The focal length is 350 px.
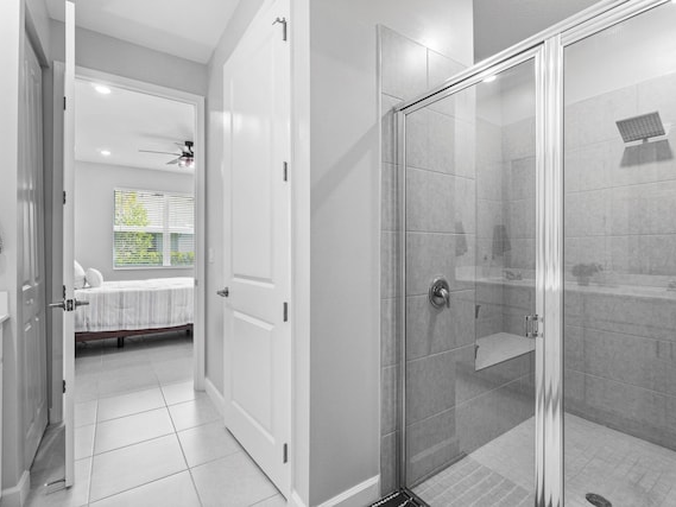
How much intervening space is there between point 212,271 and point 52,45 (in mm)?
1849

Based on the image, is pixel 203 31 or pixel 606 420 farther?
pixel 203 31

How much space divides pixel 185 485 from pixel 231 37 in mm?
2752

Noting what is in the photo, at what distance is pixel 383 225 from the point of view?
166 cm

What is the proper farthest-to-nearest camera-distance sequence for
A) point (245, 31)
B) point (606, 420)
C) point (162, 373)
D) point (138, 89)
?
point (162, 373)
point (138, 89)
point (245, 31)
point (606, 420)

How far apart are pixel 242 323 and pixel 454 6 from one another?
85.6 inches

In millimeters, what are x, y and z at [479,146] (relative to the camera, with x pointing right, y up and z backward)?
(563, 426, -1404)

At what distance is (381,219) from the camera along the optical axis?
1660 millimetres

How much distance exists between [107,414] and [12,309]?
4.40 ft

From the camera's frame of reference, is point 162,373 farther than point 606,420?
Yes

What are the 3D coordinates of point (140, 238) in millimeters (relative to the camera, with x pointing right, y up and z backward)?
(-3754, 294, -6730)

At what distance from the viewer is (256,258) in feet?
6.24

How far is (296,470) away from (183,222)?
6.49 metres

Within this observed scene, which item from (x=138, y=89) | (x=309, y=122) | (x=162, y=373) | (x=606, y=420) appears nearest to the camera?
(x=606, y=420)

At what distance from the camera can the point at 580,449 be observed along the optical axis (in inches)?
43.5

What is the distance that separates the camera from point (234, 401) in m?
2.18

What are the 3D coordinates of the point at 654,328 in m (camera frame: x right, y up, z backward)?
(0.88, -0.21, -0.98)

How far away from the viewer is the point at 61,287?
241cm

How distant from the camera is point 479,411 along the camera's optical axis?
143 cm

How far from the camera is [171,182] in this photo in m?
7.01

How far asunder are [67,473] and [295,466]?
114cm

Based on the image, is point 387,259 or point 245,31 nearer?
point 387,259

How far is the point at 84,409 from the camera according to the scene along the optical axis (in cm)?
262
